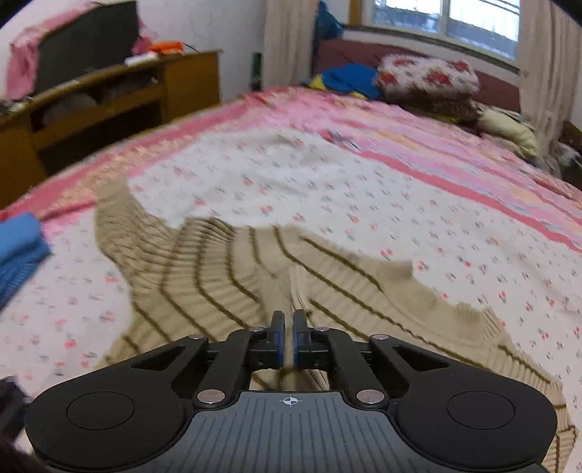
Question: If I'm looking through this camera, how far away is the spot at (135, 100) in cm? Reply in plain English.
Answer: The scene depth at the spot at (135, 100) is 88.9 centimetres.

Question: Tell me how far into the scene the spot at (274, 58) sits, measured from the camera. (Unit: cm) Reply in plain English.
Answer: Looking through the camera, the spot at (274, 58) is about 176.6 centimetres away.

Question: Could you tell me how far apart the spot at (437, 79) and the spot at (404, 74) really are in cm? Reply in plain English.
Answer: Going straight from the spot at (437, 79) to the spot at (404, 74) covers 18.9 centimetres.

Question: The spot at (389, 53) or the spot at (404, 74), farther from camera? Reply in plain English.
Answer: Of the pair the spot at (389, 53) and the spot at (404, 74), the one farther out is the spot at (389, 53).

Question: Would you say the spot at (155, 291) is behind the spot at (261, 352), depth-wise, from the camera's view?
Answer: Yes.

